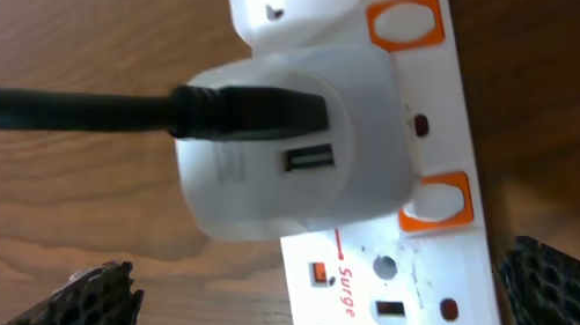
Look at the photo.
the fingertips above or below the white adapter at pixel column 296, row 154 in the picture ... below
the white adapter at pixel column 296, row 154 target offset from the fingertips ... left by 0.1 centimeters, up by 3.2 centimeters, forward by 1.0 centimeters
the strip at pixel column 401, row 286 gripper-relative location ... right by 3.0 centimeters, down by 1.5 centimeters, forward by 1.5 centimeters
